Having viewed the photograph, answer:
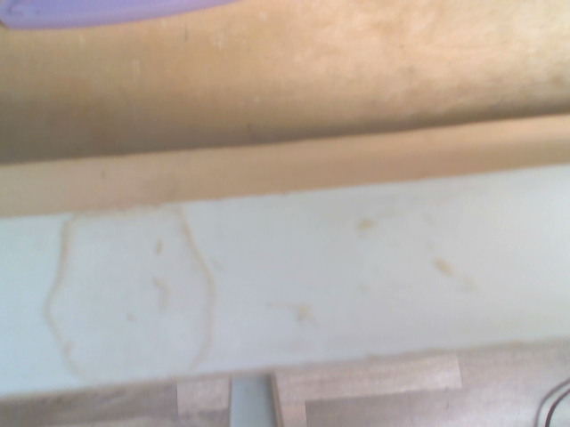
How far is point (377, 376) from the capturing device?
83.2 cm

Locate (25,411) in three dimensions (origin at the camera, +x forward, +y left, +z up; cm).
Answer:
(81.8, 39.2, -30.4)

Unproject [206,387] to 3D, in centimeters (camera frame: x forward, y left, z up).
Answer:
(82.7, 12.3, -27.1)

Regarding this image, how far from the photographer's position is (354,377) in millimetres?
832

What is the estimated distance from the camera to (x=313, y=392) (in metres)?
0.826

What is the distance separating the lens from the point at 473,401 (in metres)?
0.825

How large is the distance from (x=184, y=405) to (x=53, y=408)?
0.643 ft

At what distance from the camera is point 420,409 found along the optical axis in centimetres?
82.1

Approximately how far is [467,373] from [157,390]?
474 millimetres

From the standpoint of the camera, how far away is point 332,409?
0.820 meters

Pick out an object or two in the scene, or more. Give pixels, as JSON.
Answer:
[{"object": "purple knife", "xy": [90, 12]}]

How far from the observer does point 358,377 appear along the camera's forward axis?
0.832 metres

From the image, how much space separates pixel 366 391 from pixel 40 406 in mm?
492

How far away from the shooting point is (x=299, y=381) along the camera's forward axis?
0.830m

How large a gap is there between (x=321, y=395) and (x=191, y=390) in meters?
0.198
